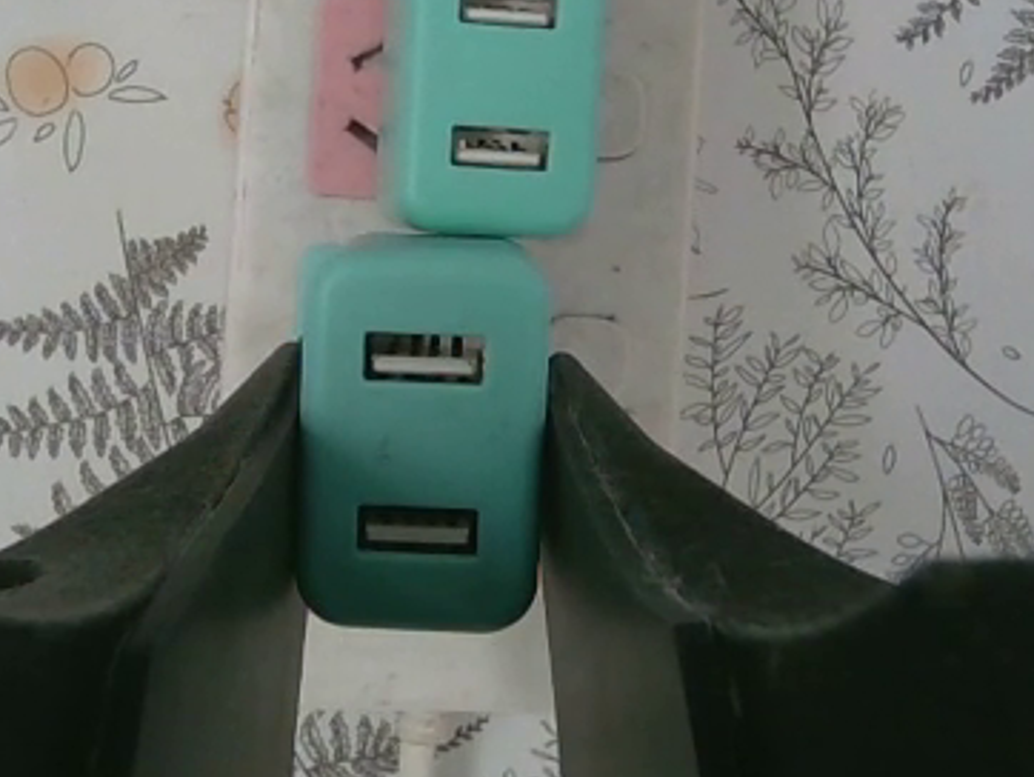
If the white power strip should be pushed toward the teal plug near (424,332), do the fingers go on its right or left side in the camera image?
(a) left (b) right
b

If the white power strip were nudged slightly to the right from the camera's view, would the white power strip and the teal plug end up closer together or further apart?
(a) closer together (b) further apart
b

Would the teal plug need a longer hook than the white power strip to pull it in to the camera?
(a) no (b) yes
a

